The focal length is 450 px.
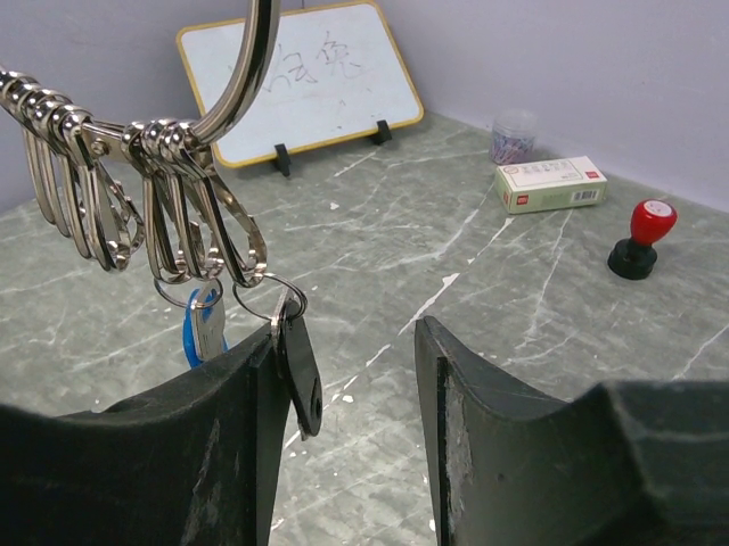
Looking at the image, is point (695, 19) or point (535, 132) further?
point (535, 132)

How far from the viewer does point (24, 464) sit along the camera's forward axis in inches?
1.49

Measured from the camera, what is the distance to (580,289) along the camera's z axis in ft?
1.440

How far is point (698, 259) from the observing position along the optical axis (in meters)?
0.463

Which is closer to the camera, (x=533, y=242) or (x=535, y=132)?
(x=533, y=242)

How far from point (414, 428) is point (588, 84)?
1.576 ft

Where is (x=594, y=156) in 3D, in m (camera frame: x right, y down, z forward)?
(0.301, -0.155, 0.607)

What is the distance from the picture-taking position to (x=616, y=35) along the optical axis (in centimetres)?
50.9

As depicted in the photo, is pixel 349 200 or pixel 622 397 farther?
pixel 349 200

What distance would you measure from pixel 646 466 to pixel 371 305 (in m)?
0.400

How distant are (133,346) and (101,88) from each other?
0.406 meters

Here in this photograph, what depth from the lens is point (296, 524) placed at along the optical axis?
11.71 inches

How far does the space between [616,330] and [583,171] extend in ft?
0.674

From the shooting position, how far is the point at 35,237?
524 mm

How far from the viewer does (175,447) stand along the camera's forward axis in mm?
64

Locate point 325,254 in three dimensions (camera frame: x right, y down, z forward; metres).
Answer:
(-0.052, -0.017, 0.486)

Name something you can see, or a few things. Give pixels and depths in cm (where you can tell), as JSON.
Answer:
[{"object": "blue-headed key", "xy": [198, 330]}, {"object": "ring", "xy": [244, 68]}, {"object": "black-headed key", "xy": [299, 365], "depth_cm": 13.1}]

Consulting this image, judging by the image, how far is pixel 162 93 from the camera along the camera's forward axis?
0.673 meters
